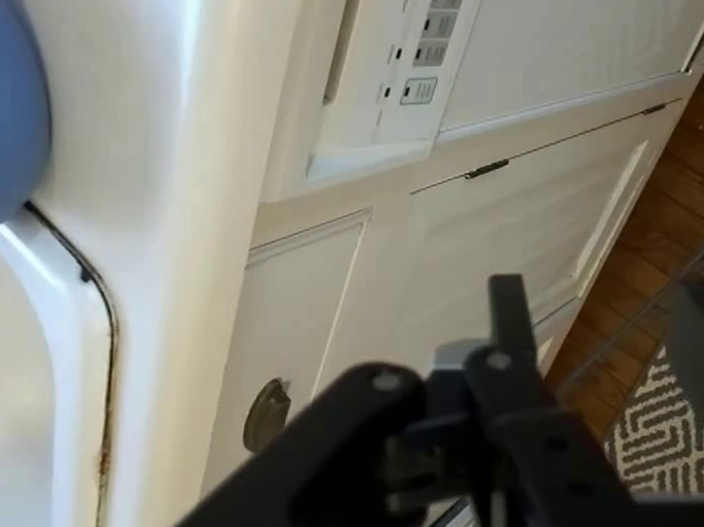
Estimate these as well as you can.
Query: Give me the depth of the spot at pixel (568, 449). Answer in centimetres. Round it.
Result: 9 centimetres.
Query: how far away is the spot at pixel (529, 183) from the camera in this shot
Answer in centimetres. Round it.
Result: 73 centimetres.
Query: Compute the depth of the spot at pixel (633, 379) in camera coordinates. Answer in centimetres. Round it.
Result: 121 centimetres.
